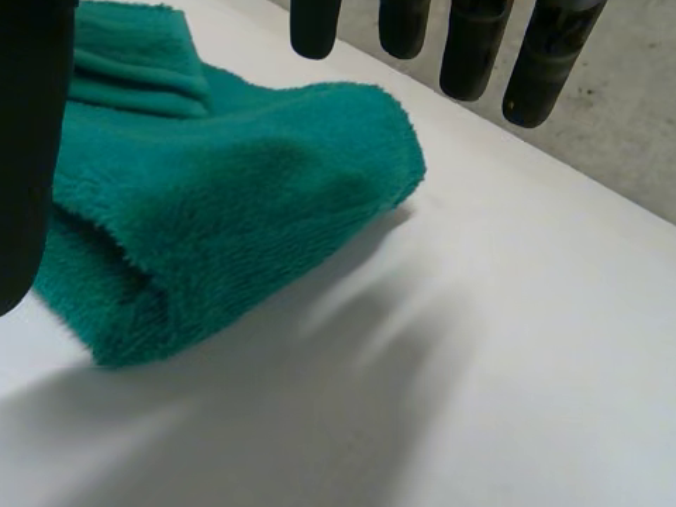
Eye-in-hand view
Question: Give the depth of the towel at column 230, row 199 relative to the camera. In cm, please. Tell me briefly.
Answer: The distance between the lens and the towel at column 230, row 199 is 17 cm.

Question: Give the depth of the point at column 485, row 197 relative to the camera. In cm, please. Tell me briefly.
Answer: The distance between the lens and the point at column 485, row 197 is 40 cm.

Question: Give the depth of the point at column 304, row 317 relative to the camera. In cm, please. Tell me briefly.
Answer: The distance between the lens and the point at column 304, row 317 is 20 cm.

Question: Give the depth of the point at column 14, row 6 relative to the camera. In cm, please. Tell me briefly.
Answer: The distance between the lens and the point at column 14, row 6 is 6 cm.

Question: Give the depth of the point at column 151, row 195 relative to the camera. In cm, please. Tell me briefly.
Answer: The distance between the lens and the point at column 151, row 195 is 15 cm.

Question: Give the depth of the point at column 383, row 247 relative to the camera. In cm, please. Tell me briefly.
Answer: The distance between the lens and the point at column 383, row 247 is 27 cm.

